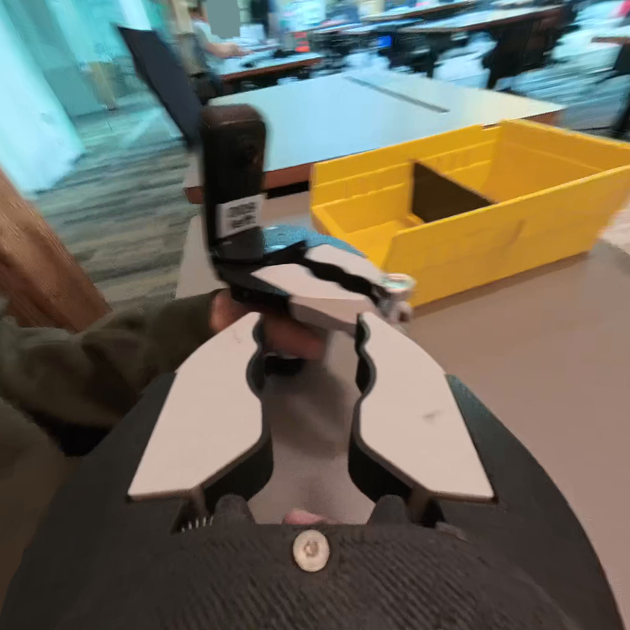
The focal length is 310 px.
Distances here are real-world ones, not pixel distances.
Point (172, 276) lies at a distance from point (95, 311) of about 111 centimetres.
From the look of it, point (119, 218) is 259 centimetres from the camera.
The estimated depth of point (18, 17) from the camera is 369 centimetres.
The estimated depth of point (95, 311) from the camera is 75 centimetres.
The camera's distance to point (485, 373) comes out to 27 centimetres.
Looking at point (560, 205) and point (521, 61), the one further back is point (521, 61).
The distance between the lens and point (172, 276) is 180 centimetres.
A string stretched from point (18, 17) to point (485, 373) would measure 596 centimetres.
